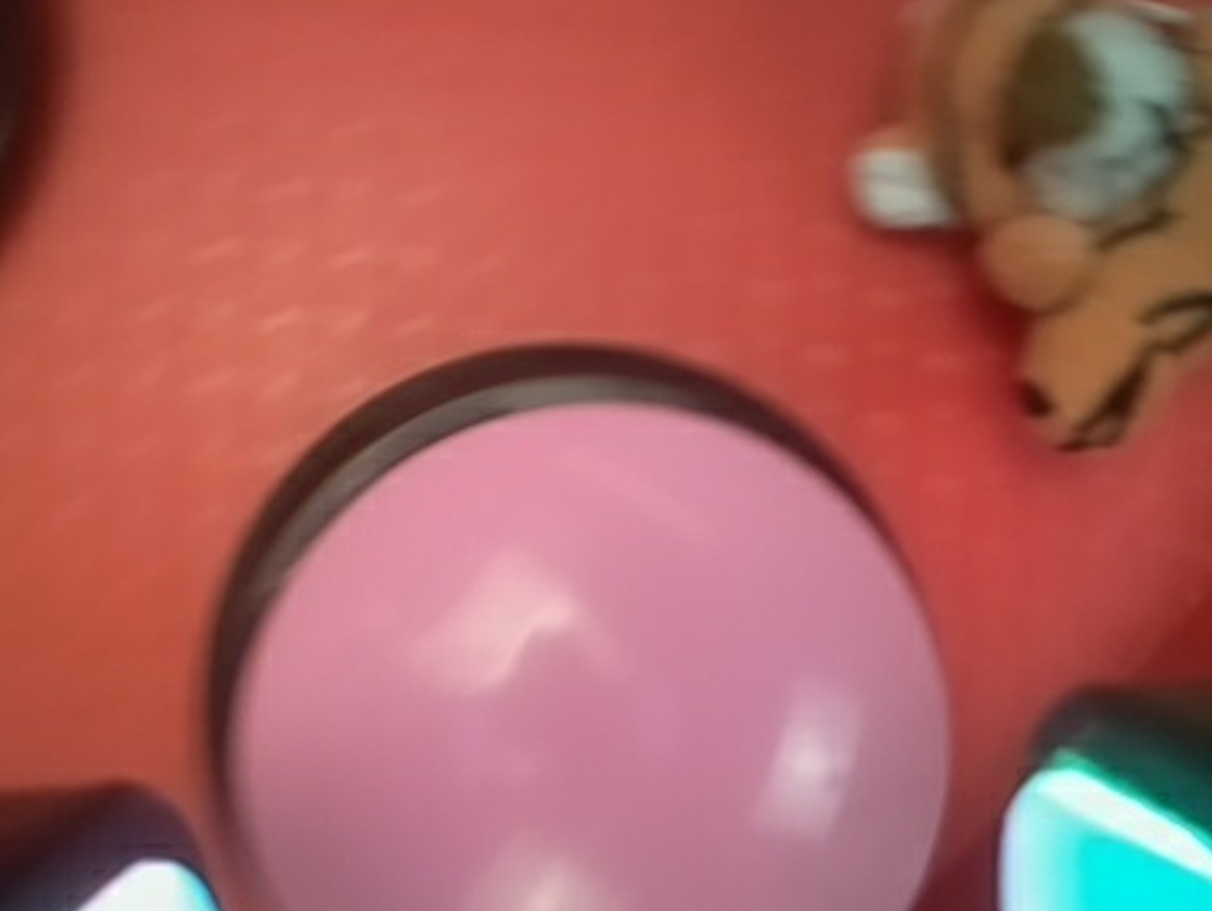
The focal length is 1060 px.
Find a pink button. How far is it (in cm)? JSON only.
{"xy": [588, 749], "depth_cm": 10.2}
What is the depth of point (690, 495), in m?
0.105
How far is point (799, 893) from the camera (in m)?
0.105
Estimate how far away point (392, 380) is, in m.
0.134
